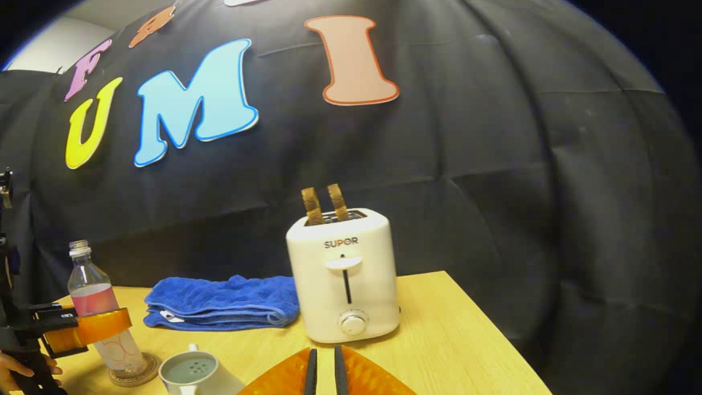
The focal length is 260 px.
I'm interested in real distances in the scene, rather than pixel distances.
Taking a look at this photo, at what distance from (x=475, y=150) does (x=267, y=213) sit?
43.8cm

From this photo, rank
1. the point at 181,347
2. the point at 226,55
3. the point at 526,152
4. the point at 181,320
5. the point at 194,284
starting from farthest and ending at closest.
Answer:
the point at 226,55 → the point at 194,284 → the point at 526,152 → the point at 181,320 → the point at 181,347

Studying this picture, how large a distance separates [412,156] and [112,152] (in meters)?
0.754

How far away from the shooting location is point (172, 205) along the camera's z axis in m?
0.473

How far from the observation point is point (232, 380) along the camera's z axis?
142 mm

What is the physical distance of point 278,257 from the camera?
492 millimetres

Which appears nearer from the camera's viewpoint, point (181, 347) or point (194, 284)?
point (181, 347)

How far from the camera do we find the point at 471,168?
467 millimetres

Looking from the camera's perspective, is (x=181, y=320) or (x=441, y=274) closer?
(x=181, y=320)

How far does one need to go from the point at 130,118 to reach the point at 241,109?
1.159 feet

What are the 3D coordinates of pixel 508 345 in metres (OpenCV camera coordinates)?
(0.188, 0.175, 0.203)

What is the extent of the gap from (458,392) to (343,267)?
0.187m

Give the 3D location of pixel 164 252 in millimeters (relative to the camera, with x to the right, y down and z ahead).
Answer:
(-441, 130, 476)

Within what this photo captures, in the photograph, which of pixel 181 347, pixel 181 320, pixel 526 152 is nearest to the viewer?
pixel 181 347

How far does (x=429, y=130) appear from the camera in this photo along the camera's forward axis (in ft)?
1.639

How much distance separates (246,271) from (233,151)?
291 mm

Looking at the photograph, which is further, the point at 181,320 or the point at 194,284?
the point at 194,284

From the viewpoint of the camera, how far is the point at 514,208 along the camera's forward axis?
0.419 m

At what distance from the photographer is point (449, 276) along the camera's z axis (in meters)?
0.456

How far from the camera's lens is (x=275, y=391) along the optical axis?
7.4cm

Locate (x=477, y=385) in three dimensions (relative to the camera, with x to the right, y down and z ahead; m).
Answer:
(0.128, 0.187, 0.154)

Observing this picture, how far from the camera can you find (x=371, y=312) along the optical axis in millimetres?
261

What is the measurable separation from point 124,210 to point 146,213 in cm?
8.6
